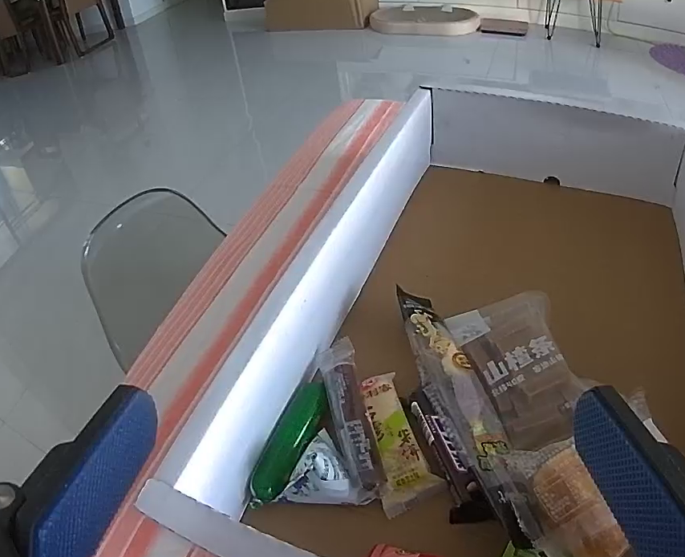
Question: which is nearer, the point at (59, 52) or the point at (457, 143)
Answer: the point at (457, 143)

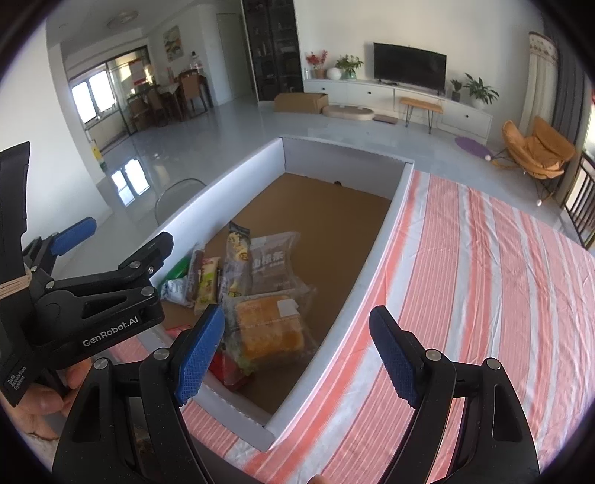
Question: which is nearer, the point at (115, 140) or the point at (231, 218)
Answer: the point at (231, 218)

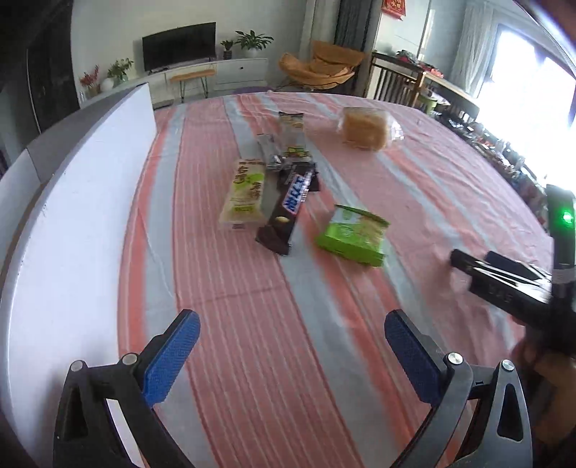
Question: which is nearer, the point at (418, 323) or the point at (207, 415)
Answer: the point at (207, 415)

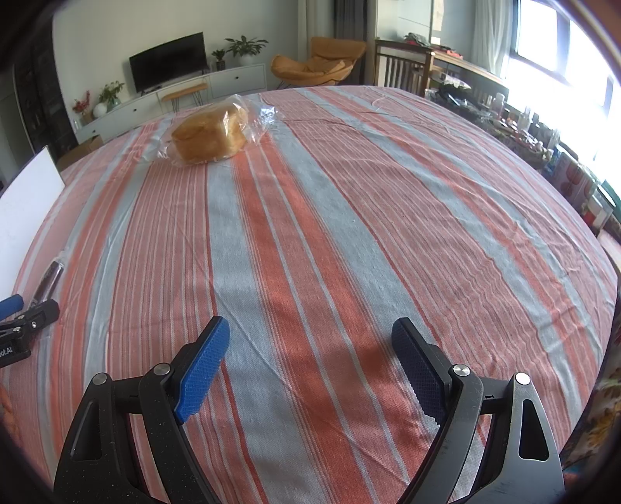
Question: which is nearer, the point at (198, 426) or the point at (163, 265)
Answer: the point at (198, 426)

